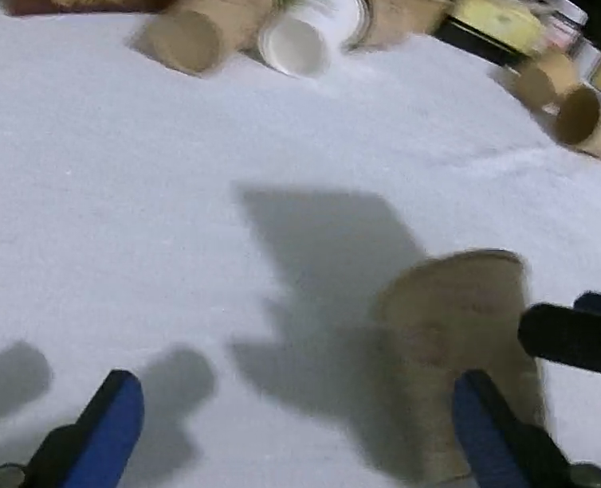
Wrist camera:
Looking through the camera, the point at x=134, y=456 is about 6 in away.
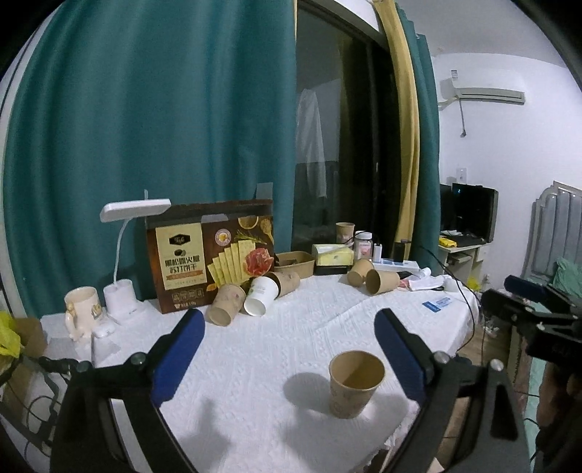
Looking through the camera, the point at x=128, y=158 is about 17 in away.
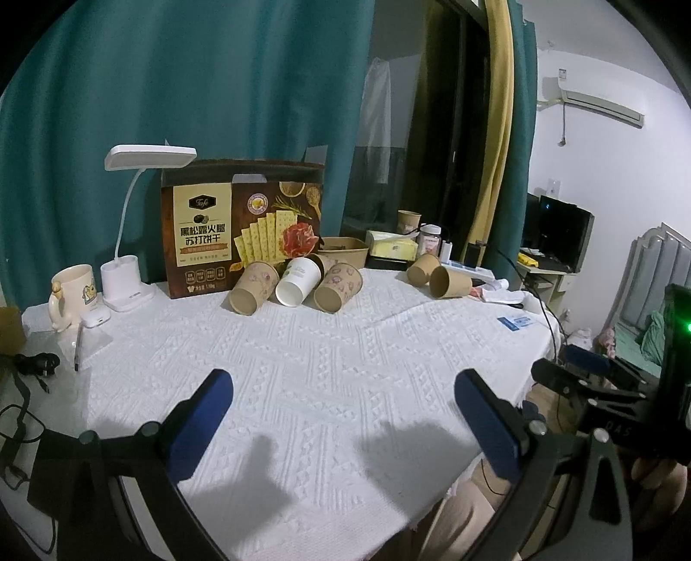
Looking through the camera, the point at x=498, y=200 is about 40 in away.
